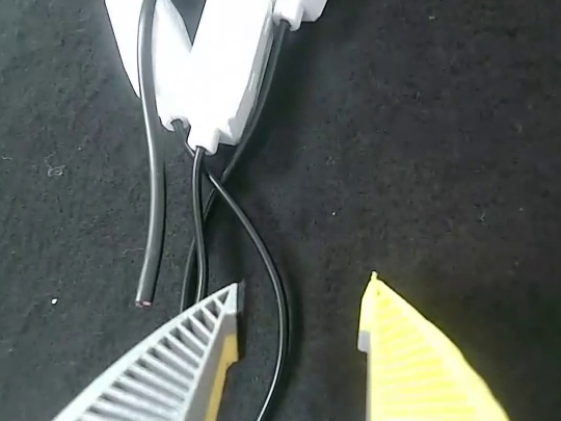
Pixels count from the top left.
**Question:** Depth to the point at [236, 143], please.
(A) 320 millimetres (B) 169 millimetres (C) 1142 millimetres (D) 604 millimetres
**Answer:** B

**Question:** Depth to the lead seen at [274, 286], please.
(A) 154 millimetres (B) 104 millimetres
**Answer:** A

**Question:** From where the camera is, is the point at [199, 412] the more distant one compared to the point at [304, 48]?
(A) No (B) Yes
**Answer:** A

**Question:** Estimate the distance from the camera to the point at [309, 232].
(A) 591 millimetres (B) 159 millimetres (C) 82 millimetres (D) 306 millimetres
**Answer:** B

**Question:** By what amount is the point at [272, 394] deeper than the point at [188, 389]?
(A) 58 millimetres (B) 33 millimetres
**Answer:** A

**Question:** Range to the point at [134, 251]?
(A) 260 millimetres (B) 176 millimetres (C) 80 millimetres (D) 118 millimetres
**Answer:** B

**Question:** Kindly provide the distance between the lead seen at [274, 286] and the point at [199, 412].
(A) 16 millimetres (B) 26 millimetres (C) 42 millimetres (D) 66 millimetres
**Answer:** D

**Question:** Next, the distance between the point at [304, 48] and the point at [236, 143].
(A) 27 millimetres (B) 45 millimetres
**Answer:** B

